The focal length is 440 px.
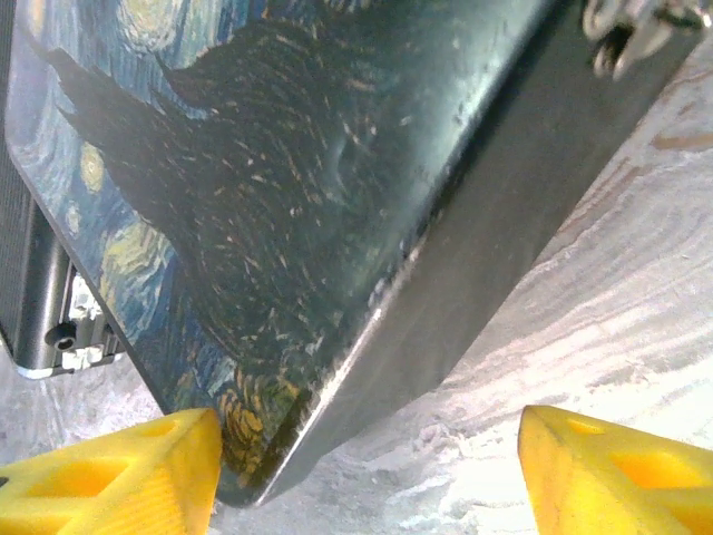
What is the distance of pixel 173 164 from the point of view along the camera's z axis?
9.6cm

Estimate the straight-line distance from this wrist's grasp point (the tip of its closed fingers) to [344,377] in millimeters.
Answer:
26

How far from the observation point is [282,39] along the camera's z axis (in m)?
0.073

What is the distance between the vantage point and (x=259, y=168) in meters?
0.079

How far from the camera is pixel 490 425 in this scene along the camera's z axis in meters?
0.146

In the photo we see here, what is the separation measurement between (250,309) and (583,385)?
10.1cm

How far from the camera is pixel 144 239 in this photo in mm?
106

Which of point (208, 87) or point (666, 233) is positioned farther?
point (666, 233)

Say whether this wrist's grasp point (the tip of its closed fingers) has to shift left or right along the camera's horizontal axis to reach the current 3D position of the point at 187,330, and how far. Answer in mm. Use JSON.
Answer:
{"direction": "left", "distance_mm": 40}

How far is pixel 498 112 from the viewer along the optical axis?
0.054m

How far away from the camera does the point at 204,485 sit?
8.5 centimetres

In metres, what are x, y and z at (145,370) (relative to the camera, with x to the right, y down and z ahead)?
(-0.055, 0.026, 0.111)

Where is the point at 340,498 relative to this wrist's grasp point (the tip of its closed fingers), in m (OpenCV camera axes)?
(-0.011, 0.066, 0.098)

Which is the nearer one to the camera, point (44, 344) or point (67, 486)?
point (67, 486)

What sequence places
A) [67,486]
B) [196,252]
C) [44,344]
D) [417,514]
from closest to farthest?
[67,486]
[196,252]
[417,514]
[44,344]

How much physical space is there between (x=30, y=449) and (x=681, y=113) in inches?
23.81

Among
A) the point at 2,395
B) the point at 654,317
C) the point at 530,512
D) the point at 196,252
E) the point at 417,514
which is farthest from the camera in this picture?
the point at 2,395

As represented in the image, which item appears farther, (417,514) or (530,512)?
(417,514)

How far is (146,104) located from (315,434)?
83mm

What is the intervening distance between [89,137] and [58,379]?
1.208ft

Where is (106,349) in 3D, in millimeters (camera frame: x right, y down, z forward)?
(-160, 51, 271)

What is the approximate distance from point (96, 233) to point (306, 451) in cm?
8.7

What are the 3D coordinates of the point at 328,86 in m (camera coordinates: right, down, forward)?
(-0.005, -0.028, 0.068)

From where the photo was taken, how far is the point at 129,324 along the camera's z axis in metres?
0.114

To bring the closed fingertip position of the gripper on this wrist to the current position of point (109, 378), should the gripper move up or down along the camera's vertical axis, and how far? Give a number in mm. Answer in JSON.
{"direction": "down", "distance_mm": 48}

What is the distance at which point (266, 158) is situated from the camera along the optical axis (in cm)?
7.7

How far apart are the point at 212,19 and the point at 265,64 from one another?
19 mm
